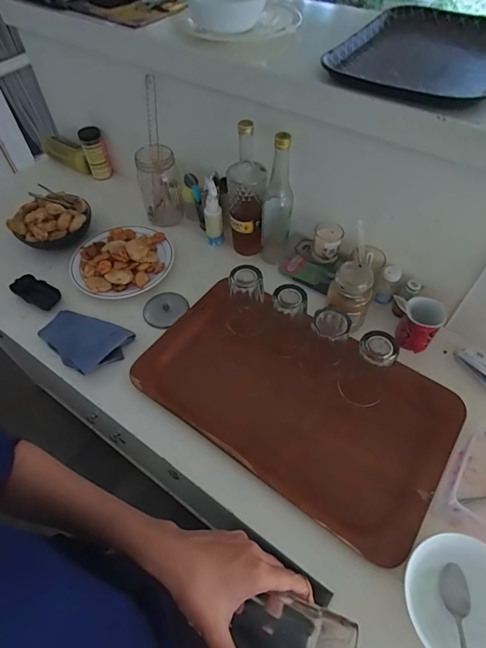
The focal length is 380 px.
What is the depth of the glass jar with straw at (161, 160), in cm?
84.9
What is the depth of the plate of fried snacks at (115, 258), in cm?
82.4
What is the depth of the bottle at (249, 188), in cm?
77.1
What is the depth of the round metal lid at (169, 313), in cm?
77.7
